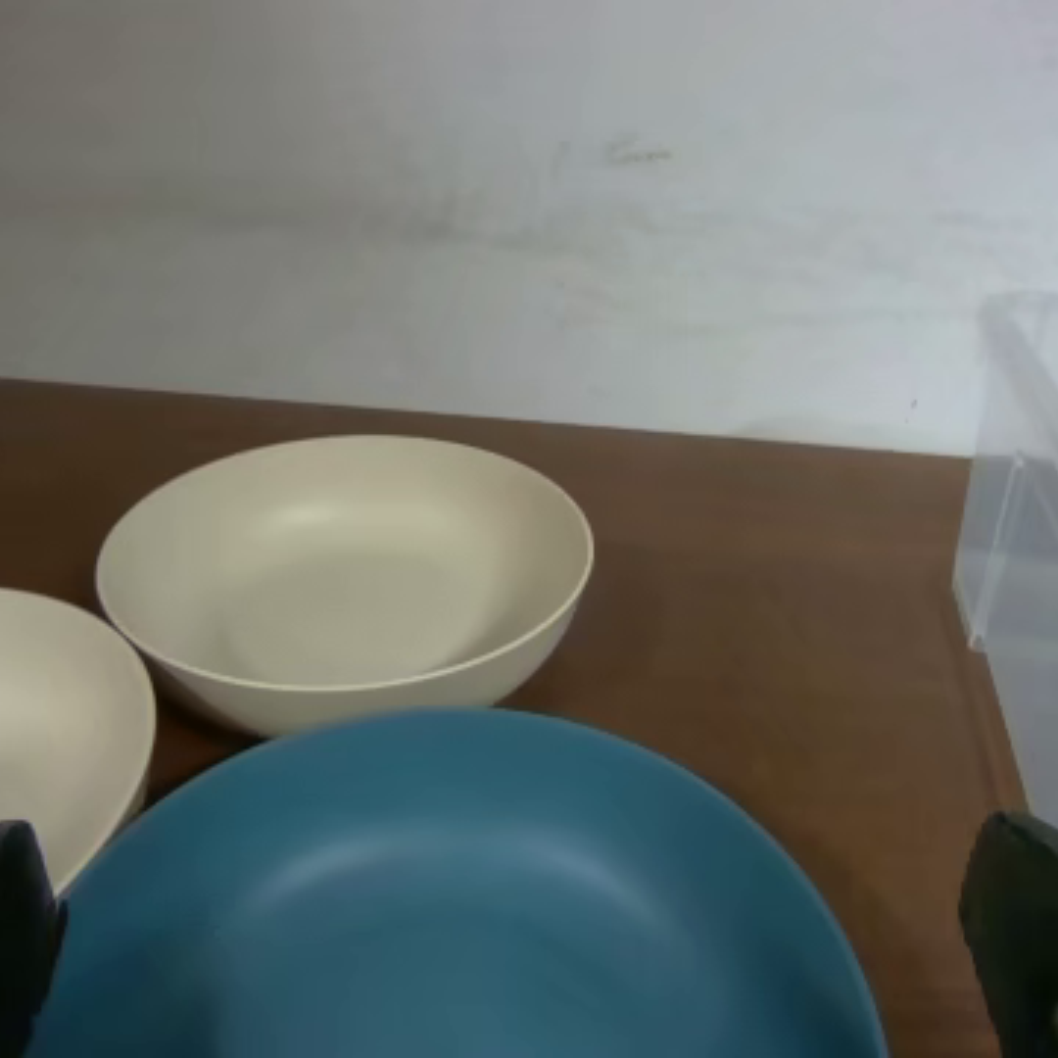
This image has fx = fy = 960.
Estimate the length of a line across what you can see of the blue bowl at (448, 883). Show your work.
Actual size ~ 18.8 cm
Edge pixels: (77, 883), (806, 883)
Size in pixels = 806 - 77 = 729 px
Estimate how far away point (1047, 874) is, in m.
0.082
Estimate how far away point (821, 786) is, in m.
0.348
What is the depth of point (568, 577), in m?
0.384
